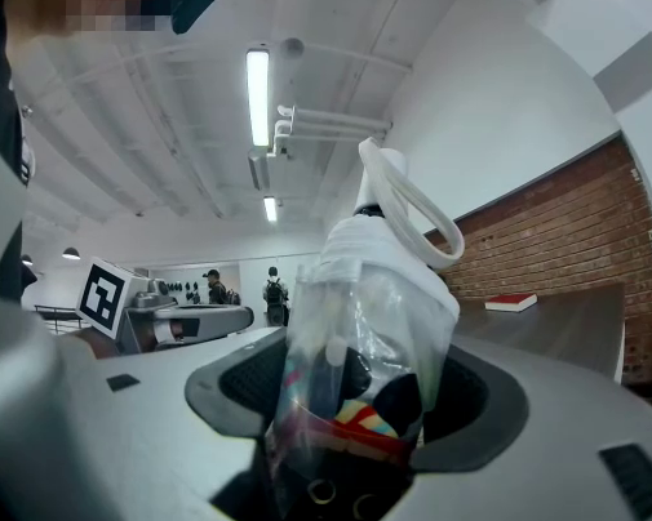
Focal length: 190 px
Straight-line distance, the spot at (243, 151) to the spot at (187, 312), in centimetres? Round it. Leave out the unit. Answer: 371
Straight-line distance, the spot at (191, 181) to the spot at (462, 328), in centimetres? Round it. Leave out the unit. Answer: 471
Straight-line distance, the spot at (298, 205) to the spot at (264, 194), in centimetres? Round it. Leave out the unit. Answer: 135
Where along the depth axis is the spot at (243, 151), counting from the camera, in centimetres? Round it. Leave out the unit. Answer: 303
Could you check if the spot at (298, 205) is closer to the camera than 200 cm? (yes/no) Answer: No
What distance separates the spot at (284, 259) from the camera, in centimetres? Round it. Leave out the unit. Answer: 549
